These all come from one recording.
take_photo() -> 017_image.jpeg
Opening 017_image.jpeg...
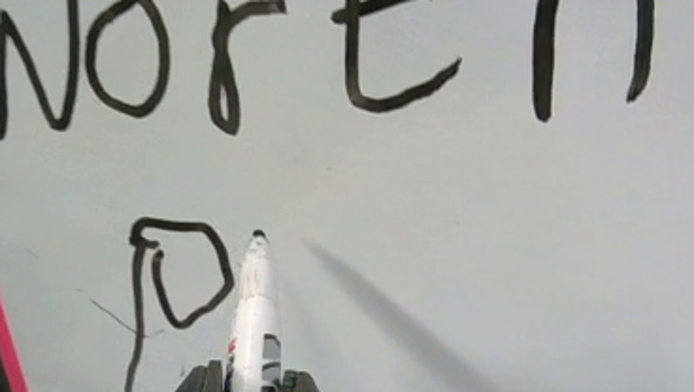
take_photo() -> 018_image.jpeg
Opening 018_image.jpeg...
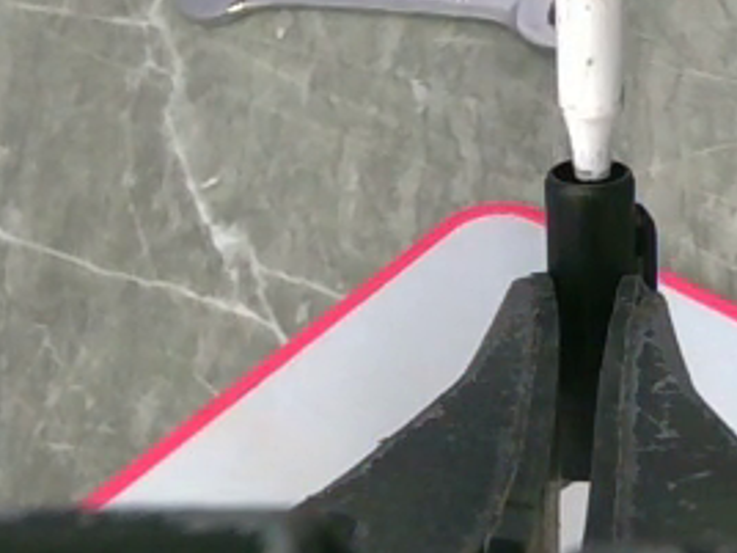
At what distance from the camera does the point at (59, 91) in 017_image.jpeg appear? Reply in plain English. The estimated depth of the point at (59, 91) in 017_image.jpeg from the camera is 8.0 inches.
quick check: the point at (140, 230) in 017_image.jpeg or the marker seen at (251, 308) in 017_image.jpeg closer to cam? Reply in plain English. Between the point at (140, 230) in 017_image.jpeg and the marker seen at (251, 308) in 017_image.jpeg, the one that comes first in depth is the marker seen at (251, 308) in 017_image.jpeg.
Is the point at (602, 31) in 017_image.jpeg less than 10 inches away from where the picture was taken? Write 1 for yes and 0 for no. 1
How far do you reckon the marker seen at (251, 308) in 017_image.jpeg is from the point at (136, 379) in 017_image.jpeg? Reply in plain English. The point at (136, 379) in 017_image.jpeg lies at a distance from the marker seen at (251, 308) in 017_image.jpeg of about 4.1 inches.
